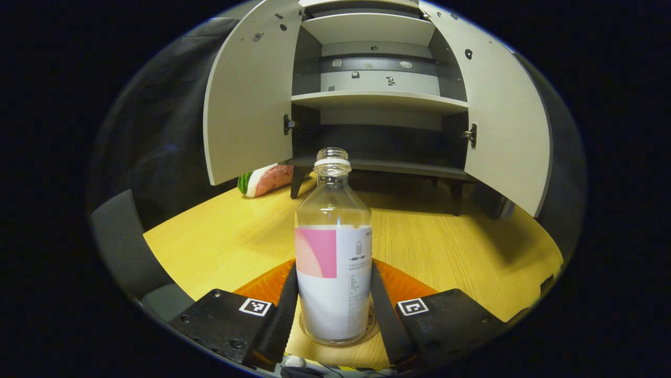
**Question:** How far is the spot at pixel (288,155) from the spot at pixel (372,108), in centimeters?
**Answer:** roughly 32.6 cm

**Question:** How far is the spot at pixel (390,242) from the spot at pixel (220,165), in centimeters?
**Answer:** roughly 33.8 cm

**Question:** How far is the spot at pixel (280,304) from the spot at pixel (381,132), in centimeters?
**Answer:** roughly 61.8 cm

